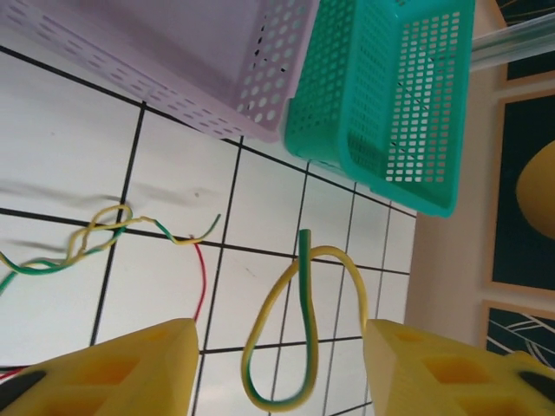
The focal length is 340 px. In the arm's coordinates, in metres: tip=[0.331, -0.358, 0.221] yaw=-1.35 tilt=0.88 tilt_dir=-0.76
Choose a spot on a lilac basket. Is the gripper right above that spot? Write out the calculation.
Lilac basket: pixel (259, 79)
Spot straight below the gripper: (71, 254)
Offset right in the picture ≈ 0.143 m
Offset up in the picture ≈ 0.148 m
Picture right, in the arm's axes = (cos(yaw), sin(yaw)) = (cos(-1.35), sin(-1.35)) = (0.219, -0.976)
Picture up, in the arm's axes = (-sin(yaw), cos(yaw)) = (0.976, 0.219)
Move = offset right × picture right + offset up × picture up = 0.143 × (0.219, -0.976) + 0.148 × (0.976, 0.219) = (0.176, -0.107) m
Target = tip + move = (0.331, -0.358) + (0.176, -0.107) = (0.507, -0.465) m
Distance to move = √(0.176² + (-0.107)²) = 0.206 m
Lined up (within 0.02 m)? 0.206 ≥ 0.02, so no
